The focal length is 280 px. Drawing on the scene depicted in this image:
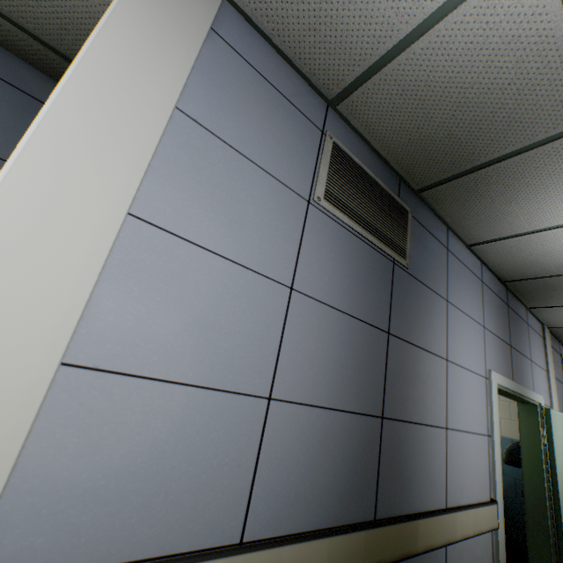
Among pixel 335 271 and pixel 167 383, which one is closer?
pixel 167 383

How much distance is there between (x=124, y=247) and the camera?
0.91 metres

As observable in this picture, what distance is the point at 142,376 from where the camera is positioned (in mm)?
887

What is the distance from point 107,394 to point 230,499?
581 millimetres

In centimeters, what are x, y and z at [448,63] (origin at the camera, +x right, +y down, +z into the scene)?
(81, -106, 138)

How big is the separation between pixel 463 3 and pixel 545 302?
150 inches

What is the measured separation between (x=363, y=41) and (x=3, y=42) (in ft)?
7.13

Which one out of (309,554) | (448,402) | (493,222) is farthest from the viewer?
(493,222)

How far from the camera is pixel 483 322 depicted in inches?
111

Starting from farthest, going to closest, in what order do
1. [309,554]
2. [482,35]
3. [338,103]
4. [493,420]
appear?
[493,420] > [338,103] > [482,35] > [309,554]

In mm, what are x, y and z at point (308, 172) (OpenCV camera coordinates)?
(144, -583, 1512)

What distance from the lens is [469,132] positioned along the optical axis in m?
1.68

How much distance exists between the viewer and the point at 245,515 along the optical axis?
3.37 feet

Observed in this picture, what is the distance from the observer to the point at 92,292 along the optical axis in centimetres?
81

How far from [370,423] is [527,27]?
1.96 m

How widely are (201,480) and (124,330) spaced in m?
0.57

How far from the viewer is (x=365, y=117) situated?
5.65 feet

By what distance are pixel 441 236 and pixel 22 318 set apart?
275cm

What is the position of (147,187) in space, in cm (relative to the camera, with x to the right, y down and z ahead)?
(-47, -33, 98)

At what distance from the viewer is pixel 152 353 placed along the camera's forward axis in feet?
3.00

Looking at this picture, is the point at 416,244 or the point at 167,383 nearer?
the point at 167,383

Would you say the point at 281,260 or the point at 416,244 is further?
the point at 416,244

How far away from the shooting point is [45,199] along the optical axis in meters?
0.77
